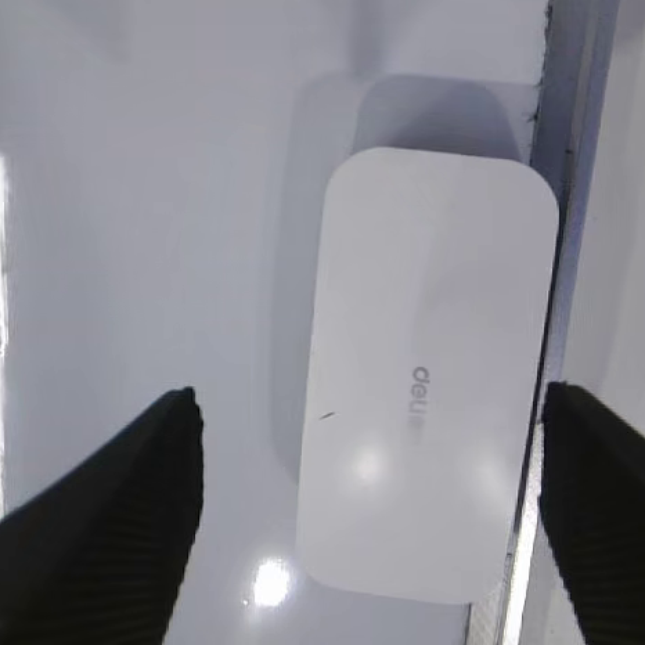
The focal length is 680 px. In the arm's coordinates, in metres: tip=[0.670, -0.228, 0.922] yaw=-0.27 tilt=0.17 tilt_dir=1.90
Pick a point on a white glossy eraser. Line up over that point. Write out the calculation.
White glossy eraser: at (435, 260)
Going straight down, the gripper lands at: (389, 305)
Offset right in the picture ≈ 0.013 m
Offset up in the picture ≈ 0.013 m
Picture right, in the arm's axes = (cos(yaw), sin(yaw)) = (cos(-0.27), sin(-0.27)) = (0.964, -0.267)
Picture up, in the arm's axes = (-sin(yaw), cos(yaw)) = (0.267, 0.964)
Move = offset right × picture right + offset up × picture up = 0.013 × (0.964, -0.267) + 0.013 × (0.267, 0.964) = (0.016, 0.009) m
New position = tip + move = (0.670, -0.228) + (0.016, 0.009) = (0.686, -0.219) m
Distance to move = √(0.016² + 0.009²) = 0.018 m
Already lined up (within 0.02 m)? 0.018 < 0.02, so yes
